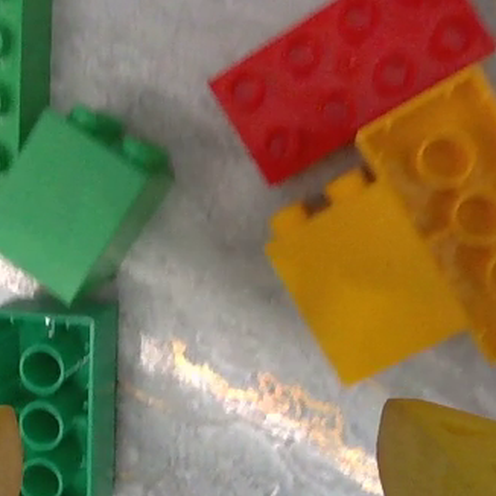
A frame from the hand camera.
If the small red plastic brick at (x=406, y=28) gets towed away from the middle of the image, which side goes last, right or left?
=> Left
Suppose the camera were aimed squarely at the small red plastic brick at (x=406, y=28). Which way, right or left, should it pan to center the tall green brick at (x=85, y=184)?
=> Left
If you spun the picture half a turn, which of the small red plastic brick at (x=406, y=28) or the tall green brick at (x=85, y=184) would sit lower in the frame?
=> The small red plastic brick
